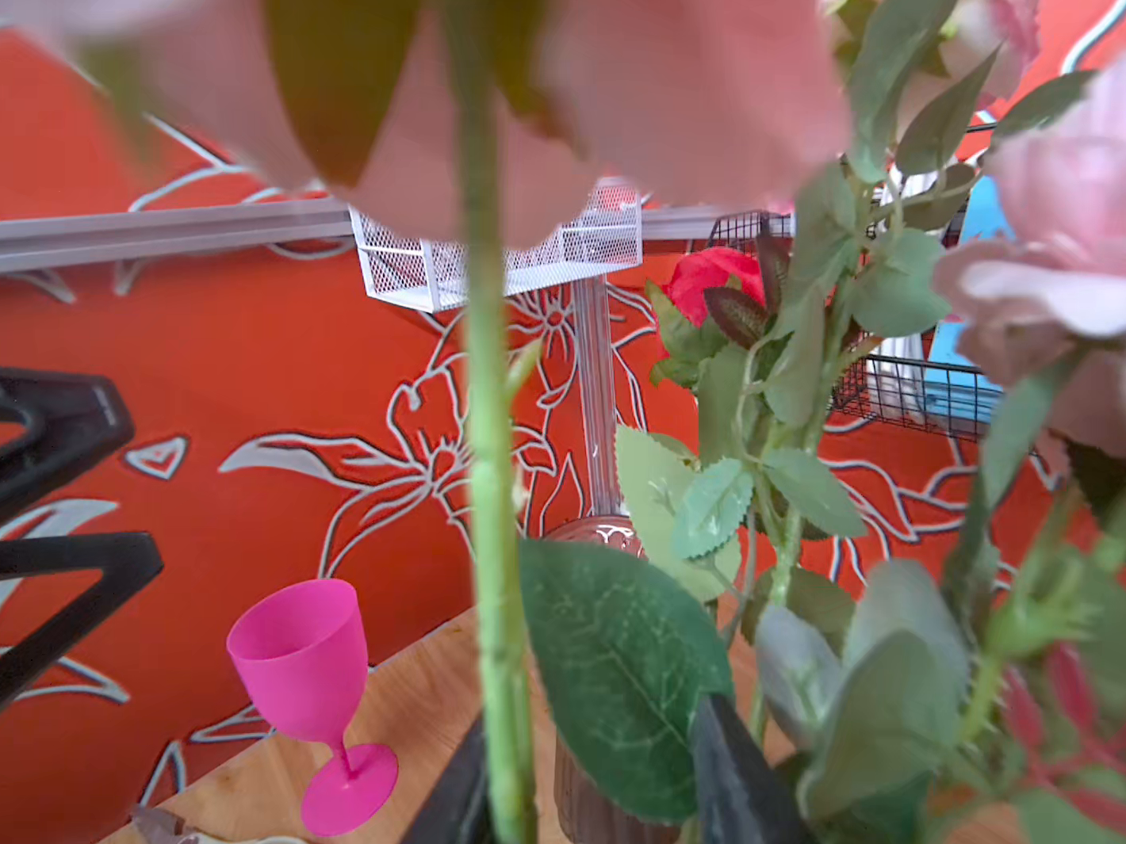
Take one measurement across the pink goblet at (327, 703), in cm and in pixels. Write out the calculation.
Actual size: about 18.6 cm
Opposite edges: (278, 591), (375, 811)
Size in the image = sqrt((375 - 278)^2 + (811 - 591)^2) = 240 px
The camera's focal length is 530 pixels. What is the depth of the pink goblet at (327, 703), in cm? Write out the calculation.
Depth = focal length * actual size / size in the image = 530 * 18.6 / 240 = 41.1 cm
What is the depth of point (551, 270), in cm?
49.7
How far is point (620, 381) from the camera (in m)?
0.750
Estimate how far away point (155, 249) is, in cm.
40.5
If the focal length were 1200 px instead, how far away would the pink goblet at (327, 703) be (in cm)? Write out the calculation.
Depth = focal length * actual size / size in the image = 1200 * 18.6 / 240 = 93.0 cm
